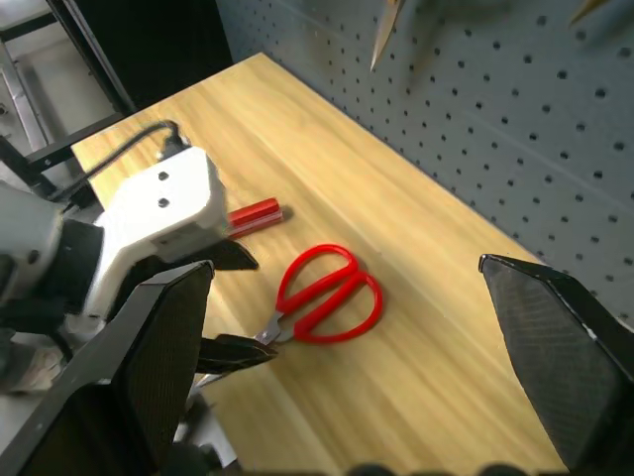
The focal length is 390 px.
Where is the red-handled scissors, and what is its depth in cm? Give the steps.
Pixel: (349, 277)
Edges: (277, 294), (381, 294)
Size in pixels = 381 - 277 = 104 px
Actual size: about 8.8 cm
Distance = focal length * actual size / size in pixels = 390 * 8.8 / 104 = 33.0 cm
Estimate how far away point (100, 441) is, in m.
0.061
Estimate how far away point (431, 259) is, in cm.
34.6
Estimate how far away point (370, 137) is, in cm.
44.6
